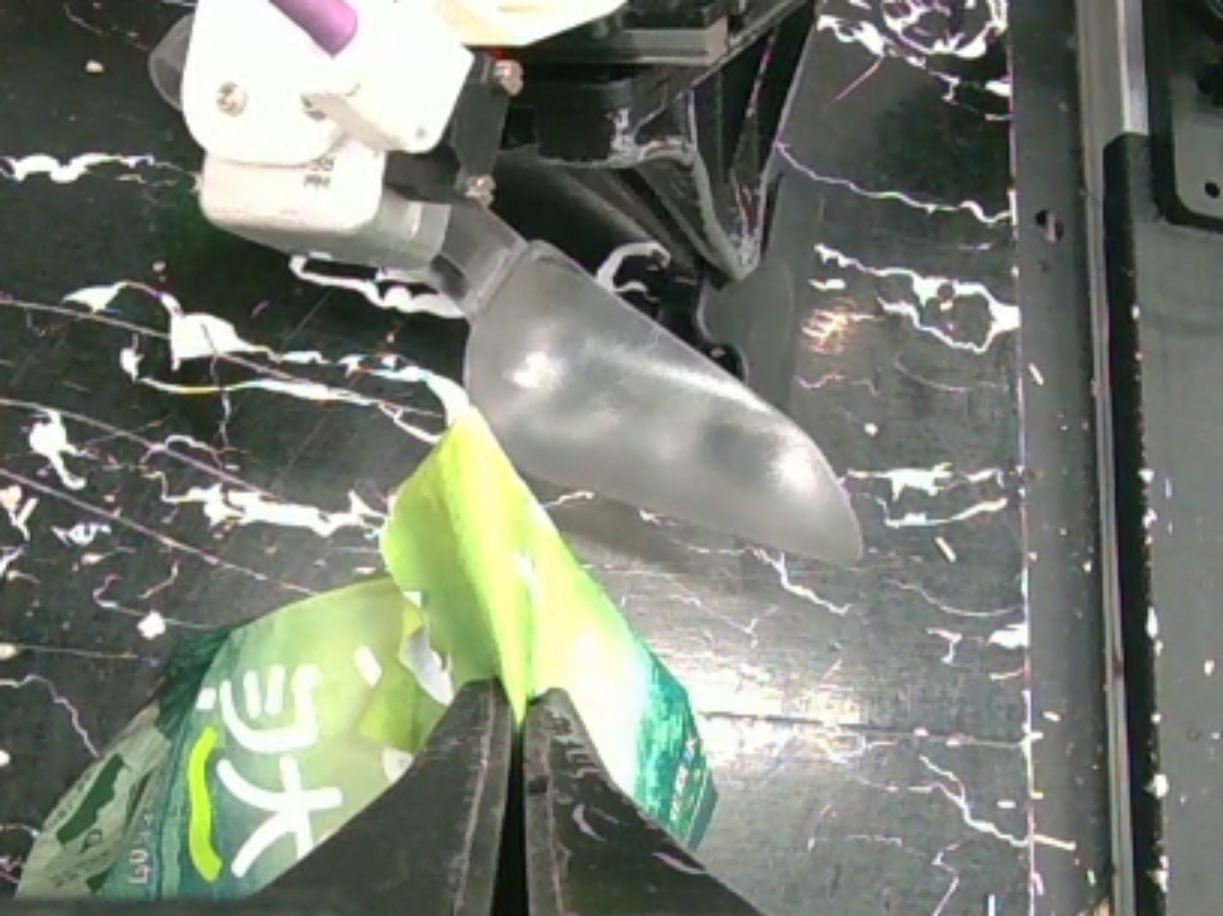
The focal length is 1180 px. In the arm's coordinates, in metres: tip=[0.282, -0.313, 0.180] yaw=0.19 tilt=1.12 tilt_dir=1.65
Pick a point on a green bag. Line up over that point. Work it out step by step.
Green bag: pixel (295, 713)
Spot straight below the gripper: (387, 788)
Offset right in the picture ≈ -0.027 m
Offset up in the picture ≈ 0.003 m
Picture right, in the arm's axes = (cos(yaw), sin(yaw)) = (cos(0.19), sin(0.19)) = (0.982, 0.189)
Picture up, in the arm's axes = (-sin(yaw), cos(yaw)) = (-0.189, 0.982)
Move = offset right · picture right + offset up · picture up = -0.027 · (0.982, 0.189) + 0.003 · (-0.189, 0.982) = (-0.027, -0.002) m
New position = tip + move = (0.282, -0.313) + (-0.027, -0.002) = (0.255, -0.315) m
Length of the move = √((-0.027)² + (-0.002)²) = 0.027 m
Lined up before the move (within 0.02 m)? 0.027 ≥ 0.02, so no
